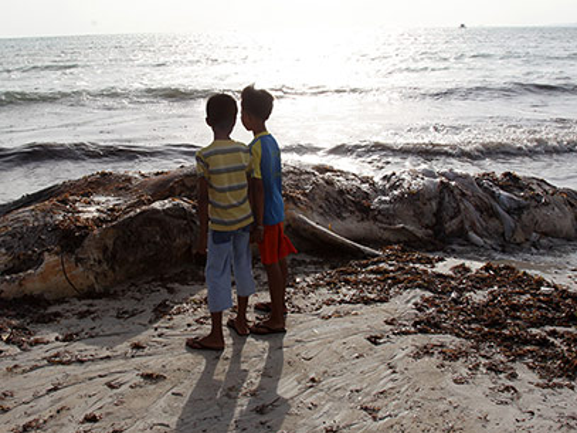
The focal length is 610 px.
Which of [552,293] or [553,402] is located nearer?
[553,402]

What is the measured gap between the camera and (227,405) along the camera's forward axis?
3.25 metres

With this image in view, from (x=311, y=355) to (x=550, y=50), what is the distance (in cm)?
4926

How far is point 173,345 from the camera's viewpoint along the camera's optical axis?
3971 mm

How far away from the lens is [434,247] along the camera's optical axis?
623 cm

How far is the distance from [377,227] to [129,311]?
2.84 meters

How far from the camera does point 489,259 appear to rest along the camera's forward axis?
602 cm

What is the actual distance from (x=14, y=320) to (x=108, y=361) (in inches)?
41.6

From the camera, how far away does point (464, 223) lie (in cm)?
651

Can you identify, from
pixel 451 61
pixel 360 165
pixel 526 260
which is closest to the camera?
pixel 526 260

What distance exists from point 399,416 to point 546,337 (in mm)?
1485

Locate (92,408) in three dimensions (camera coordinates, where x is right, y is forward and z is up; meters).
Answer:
(-1.04, 3.18, -1.01)

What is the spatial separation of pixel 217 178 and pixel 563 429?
88.4 inches

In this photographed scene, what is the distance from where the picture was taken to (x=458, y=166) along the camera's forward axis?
35.7 feet

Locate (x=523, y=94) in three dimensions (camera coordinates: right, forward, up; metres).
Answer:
(7.95, 21.65, 4.21)

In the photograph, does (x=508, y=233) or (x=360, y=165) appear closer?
(x=508, y=233)

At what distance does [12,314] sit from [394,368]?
2.75 meters

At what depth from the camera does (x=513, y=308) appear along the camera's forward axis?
15.1 feet

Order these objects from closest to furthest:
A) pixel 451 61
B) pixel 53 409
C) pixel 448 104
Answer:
pixel 53 409, pixel 448 104, pixel 451 61

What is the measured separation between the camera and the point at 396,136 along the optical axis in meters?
13.8

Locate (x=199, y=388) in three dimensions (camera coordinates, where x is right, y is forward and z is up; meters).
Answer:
(-0.50, 3.42, -0.95)

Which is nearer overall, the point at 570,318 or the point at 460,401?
the point at 460,401

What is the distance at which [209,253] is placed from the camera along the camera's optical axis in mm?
4039
